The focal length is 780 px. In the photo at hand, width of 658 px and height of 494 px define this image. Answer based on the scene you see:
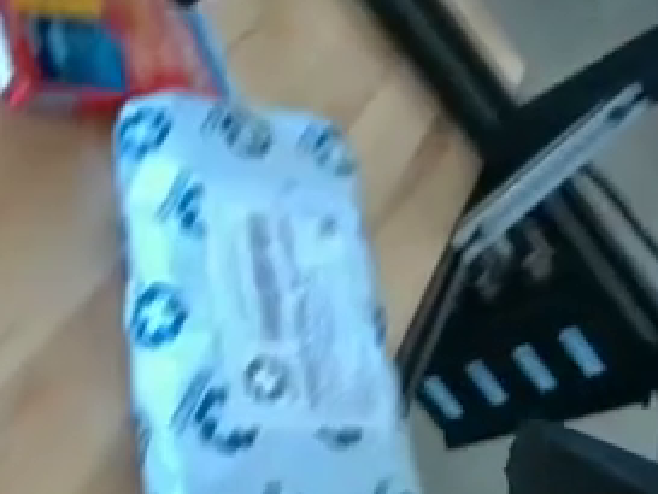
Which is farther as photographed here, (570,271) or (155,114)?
(570,271)

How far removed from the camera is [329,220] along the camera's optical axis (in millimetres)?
368

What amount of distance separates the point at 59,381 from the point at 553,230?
45.5cm

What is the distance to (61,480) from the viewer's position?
277mm

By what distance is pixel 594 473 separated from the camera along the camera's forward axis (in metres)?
0.093

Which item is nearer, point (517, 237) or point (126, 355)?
point (126, 355)

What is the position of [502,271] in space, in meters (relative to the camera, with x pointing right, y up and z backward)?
(0.135, -0.021, -0.673)

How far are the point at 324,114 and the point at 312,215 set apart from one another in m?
0.176

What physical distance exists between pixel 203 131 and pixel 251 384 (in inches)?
4.46

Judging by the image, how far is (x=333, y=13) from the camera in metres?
0.591

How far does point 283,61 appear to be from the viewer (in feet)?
1.682

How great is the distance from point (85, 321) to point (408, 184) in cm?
30.5

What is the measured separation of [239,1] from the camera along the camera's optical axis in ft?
1.637

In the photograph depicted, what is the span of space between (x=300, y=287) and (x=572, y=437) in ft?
0.785

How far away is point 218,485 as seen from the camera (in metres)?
0.285

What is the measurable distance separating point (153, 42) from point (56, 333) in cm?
16.6

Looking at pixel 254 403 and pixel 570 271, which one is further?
pixel 570 271

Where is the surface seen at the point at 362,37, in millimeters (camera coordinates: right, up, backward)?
(21, 154, -608)

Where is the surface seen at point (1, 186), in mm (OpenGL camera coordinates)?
(-136, 26, -309)

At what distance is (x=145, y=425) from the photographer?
0.946 ft

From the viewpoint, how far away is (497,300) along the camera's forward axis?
0.682 m
